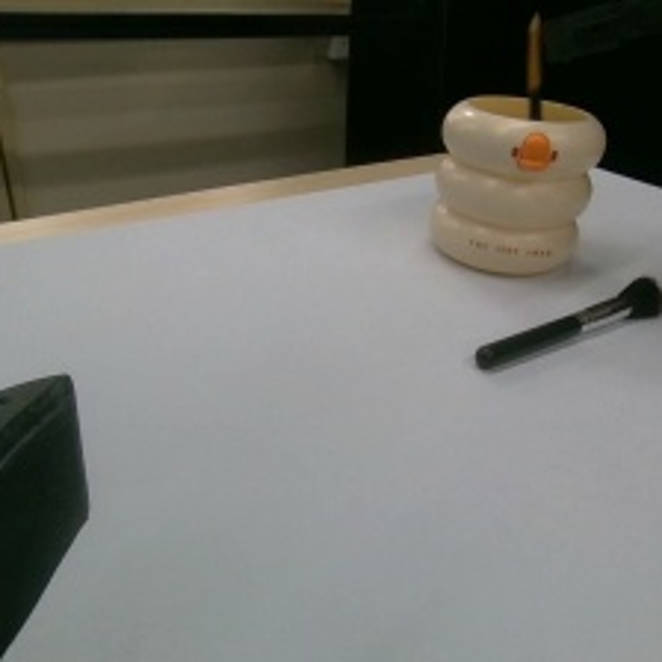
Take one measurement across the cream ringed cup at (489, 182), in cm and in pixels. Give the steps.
Physical size ≈ 9.9 cm
Opposite edges: (435, 175), (590, 196)
Size in pixels = sqrt((590 - 435)^2 + (196 - 175)^2) = 156 px
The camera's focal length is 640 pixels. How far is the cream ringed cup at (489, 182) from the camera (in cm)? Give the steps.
Distance = focal length * physical size / size in pixels = 640 * 9.9 / 156 = 40.6 cm
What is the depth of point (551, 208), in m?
0.398
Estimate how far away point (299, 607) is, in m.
0.201
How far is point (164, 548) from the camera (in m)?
0.218
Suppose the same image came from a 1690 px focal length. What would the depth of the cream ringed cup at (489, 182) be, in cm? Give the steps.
Distance = focal length * physical size / size in pixels = 1690 * 9.9 / 156 = 107.2 cm
